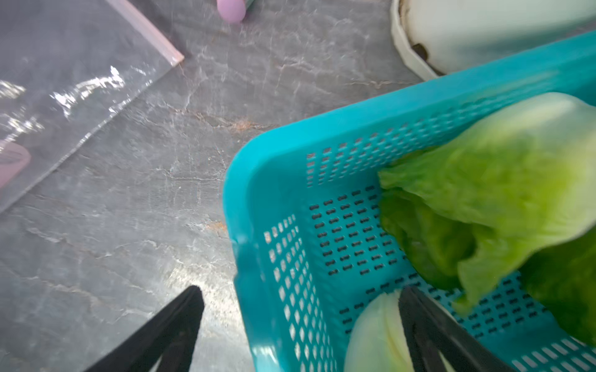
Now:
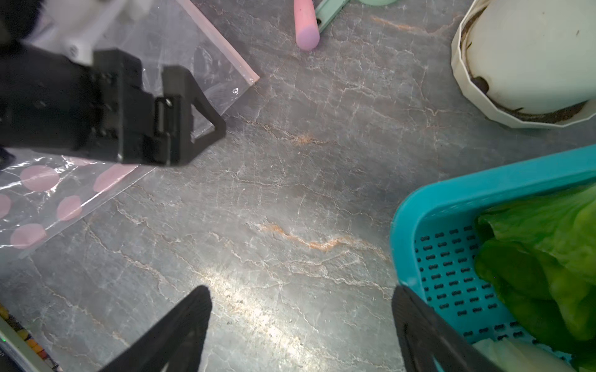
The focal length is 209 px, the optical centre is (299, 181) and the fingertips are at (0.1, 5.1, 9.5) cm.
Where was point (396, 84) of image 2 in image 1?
[337, 57]
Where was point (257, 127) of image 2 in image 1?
[188, 116]
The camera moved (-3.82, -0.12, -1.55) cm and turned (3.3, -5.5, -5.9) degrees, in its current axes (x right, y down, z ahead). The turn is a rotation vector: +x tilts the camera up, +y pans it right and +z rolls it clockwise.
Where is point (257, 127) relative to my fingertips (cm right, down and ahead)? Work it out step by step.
Match in image 1: (188, 116)
Lens distortion: small
Corrected for the turn = (188, 116) rotated by (-3.3, 5.5, 5.9) degrees = (220, 122)
Shift in x = 220 - 257 = -37 px
Pixels from centre = 220 - 299 = -79 px
Depth = (focal length · move right - pixels from centre · move ahead) / shift = (209 · (-3.82) - (-79) · (-1.55)) / (-37) = (-798.38 - 122.45) / (-37) = -920.83 / (-37) = 24.9 cm
Right of the camera ≈ -5.0 cm
Down from the camera ≈ -6.0 cm
From the fingertips = (right, down, depth) - fingertips = (-5.0, -6.0, 24.9) - (0.1, 5.1, 9.5) = (-5.1, -11.1, 15.4) cm
Between the fingers? no
